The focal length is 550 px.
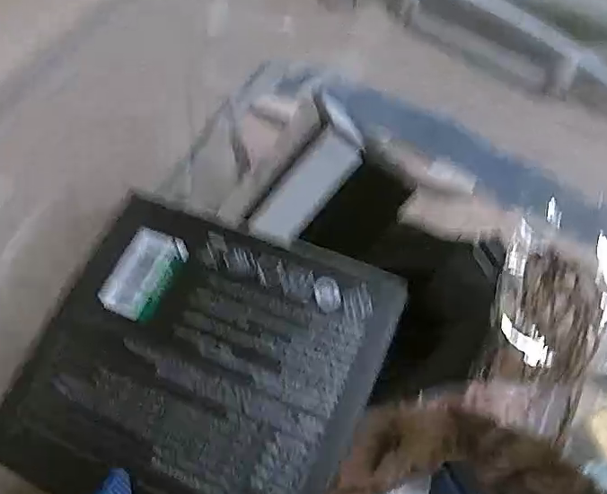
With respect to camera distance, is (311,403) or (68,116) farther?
(68,116)

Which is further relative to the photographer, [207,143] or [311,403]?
[207,143]

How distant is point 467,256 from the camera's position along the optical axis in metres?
0.261

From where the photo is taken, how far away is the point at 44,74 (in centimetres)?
46.3

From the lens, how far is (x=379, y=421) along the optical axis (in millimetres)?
189

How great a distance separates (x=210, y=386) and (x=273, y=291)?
33mm

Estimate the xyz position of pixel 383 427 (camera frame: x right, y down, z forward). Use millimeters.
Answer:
(29, 63, 188)

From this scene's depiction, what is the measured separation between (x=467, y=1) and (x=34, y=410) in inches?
10.49

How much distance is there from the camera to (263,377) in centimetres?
14.8

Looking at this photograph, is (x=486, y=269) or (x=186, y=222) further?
(x=486, y=269)

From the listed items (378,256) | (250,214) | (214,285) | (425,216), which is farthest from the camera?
(425,216)

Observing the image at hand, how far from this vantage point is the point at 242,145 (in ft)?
1.370

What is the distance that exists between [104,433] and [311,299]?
0.232ft

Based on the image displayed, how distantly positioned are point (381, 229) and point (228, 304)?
3.81 inches

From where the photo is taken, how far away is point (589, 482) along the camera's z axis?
173 millimetres

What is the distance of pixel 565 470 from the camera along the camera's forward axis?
177mm

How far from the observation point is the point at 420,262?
0.829 ft

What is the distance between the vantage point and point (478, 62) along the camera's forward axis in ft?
0.920

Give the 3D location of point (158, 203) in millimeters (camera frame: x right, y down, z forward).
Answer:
(-48, -15, 179)

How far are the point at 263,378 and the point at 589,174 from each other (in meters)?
0.498

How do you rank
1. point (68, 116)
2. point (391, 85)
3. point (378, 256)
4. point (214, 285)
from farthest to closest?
point (391, 85)
point (68, 116)
point (378, 256)
point (214, 285)

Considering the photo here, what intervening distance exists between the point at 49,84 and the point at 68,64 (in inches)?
1.36

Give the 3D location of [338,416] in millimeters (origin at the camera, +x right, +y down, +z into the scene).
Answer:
(10, 45, 143)
